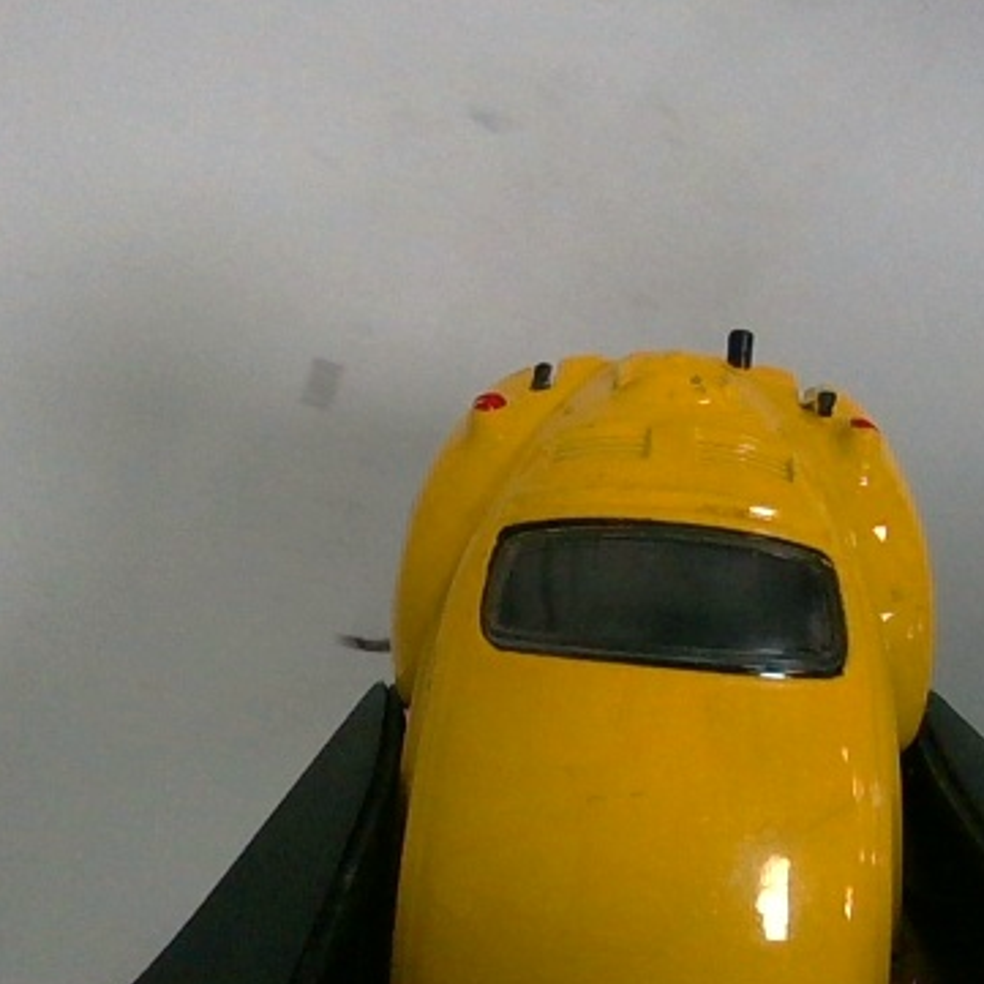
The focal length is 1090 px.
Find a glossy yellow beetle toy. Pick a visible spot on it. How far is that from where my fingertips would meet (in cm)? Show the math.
Where the fingertips would meet: pixel (615, 695), depth ≈ 10.2 cm
Glossy yellow beetle toy: pixel (663, 611), depth ≈ 7.6 cm
Ahead = object depth − fingertip depth = 7.6 − 10.2 = -2.6 cm
Right of the fingertips ≈ 0.1 cm
Down from the fingertips ≈ -1.1 cm
Distance = √(ahead² + right² + down²) = √((-2.6)² + 0.1² + (-1.1)²) = 2.8 cm
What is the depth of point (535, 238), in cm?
20.0
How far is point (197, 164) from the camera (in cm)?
21.6
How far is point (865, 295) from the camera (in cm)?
18.8
